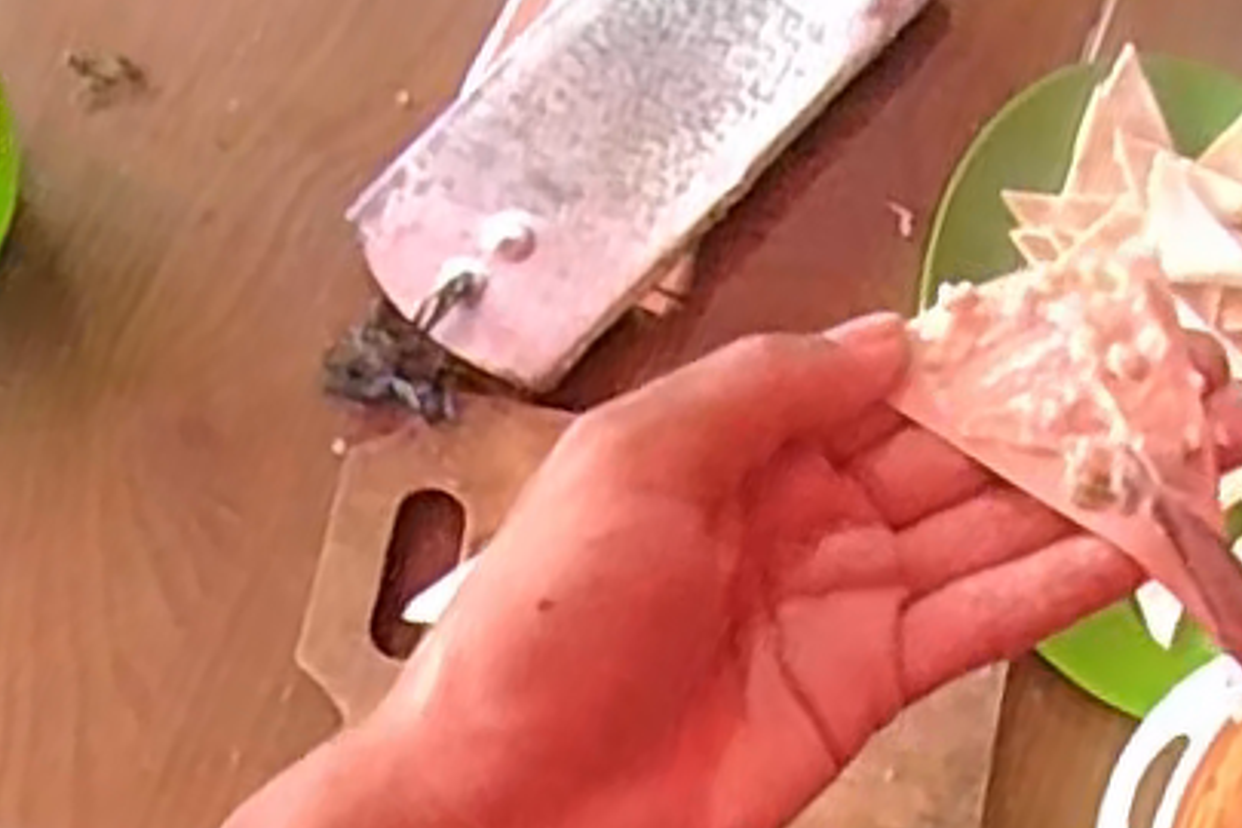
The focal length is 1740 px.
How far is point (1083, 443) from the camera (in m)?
0.307
